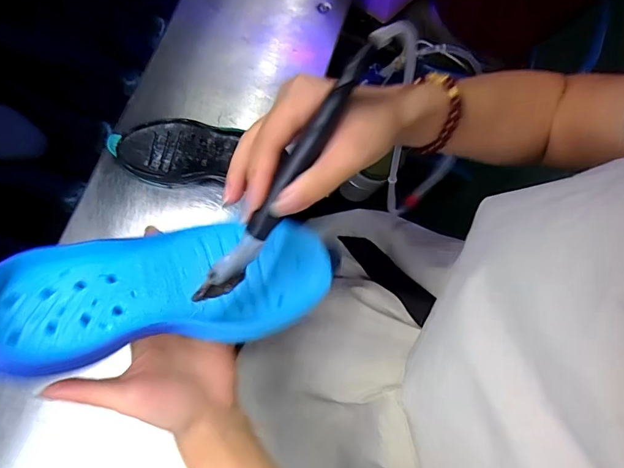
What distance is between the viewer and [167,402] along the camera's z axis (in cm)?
27.5

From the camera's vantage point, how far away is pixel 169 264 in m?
0.291

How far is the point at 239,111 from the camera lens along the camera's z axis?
55.9cm

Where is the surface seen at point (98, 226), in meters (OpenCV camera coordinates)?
(-0.261, -0.009, 0.495)

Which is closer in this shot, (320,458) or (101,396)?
(101,396)

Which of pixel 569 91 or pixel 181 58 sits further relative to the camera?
pixel 181 58

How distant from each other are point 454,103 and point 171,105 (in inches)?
15.70

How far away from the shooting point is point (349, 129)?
0.238m

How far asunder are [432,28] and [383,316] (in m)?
0.729

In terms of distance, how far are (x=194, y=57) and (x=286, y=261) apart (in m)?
0.390

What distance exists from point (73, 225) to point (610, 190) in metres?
0.514

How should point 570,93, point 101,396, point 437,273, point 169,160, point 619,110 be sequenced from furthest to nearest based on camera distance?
point 169,160
point 437,273
point 570,93
point 619,110
point 101,396

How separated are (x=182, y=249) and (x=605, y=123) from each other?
31.0 centimetres

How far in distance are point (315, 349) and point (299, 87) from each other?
259mm

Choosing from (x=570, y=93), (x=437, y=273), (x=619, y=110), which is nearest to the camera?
(x=619, y=110)

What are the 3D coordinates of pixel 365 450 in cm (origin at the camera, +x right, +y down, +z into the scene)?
(4.8, 19.3, 38.2)

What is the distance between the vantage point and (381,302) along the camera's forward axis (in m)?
0.390

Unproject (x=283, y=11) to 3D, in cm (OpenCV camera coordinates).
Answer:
(-4.4, -33.6, 61.9)

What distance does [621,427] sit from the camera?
0.155 meters

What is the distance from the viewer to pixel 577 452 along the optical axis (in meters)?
0.170

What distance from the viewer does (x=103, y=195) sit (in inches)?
19.75

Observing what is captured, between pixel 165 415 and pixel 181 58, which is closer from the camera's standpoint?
pixel 165 415

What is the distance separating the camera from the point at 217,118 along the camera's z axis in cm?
55.7
